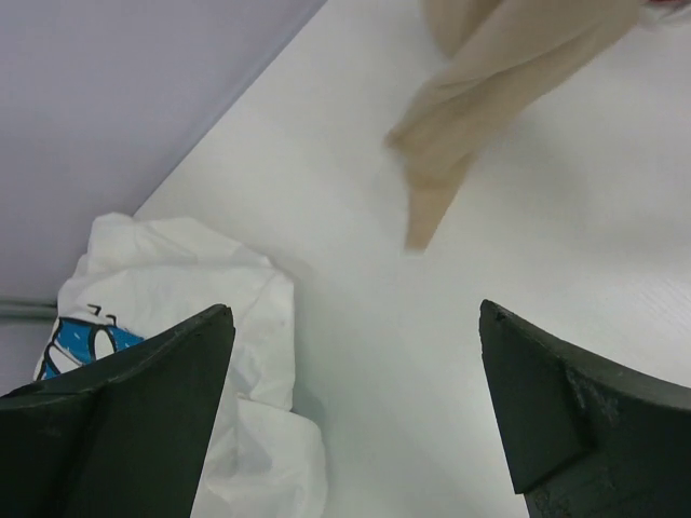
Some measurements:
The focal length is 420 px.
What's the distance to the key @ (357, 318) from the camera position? Not found
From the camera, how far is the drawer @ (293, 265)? Can't see any drawer
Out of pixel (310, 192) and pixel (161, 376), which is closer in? Pixel (161, 376)
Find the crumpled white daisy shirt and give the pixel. (184, 280)
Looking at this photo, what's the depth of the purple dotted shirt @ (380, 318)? Can't see any purple dotted shirt
